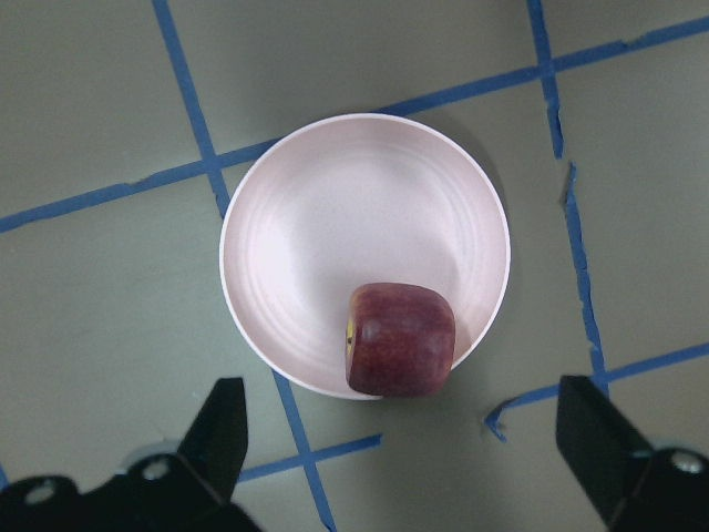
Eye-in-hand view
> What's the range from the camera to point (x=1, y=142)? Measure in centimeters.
35.3
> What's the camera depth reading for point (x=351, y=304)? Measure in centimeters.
34.8
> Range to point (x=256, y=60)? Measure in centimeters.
34.7
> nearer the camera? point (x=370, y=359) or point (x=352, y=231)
point (x=370, y=359)
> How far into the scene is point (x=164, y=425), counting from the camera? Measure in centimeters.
40.5
